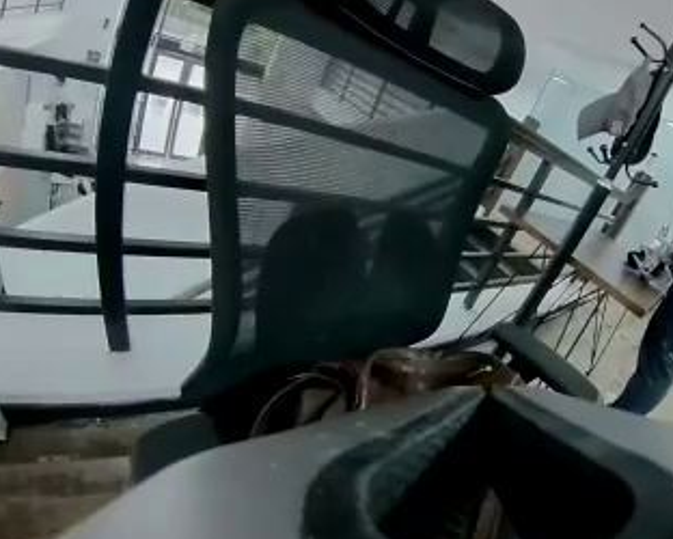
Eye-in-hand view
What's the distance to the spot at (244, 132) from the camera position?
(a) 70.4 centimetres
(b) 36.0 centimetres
(b) 36.0 centimetres
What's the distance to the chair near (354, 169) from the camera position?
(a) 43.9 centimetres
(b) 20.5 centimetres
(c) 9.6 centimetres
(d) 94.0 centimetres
(a) 43.9 centimetres
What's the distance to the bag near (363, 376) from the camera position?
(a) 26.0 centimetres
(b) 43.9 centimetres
(b) 43.9 centimetres
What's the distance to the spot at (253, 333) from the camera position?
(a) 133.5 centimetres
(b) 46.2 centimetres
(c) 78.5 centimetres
(b) 46.2 centimetres
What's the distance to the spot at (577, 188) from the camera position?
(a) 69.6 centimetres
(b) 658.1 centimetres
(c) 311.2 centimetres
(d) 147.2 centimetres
(d) 147.2 centimetres
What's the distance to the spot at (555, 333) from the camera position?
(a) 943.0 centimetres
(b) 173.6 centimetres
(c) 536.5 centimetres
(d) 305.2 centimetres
(b) 173.6 centimetres
